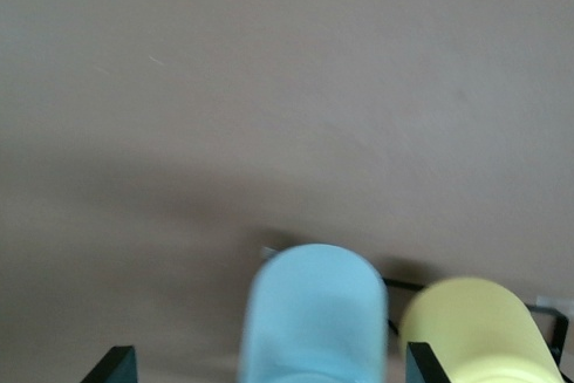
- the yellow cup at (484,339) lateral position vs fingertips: right by 9.3 centimeters
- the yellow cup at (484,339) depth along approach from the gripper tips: 4.0 centimeters
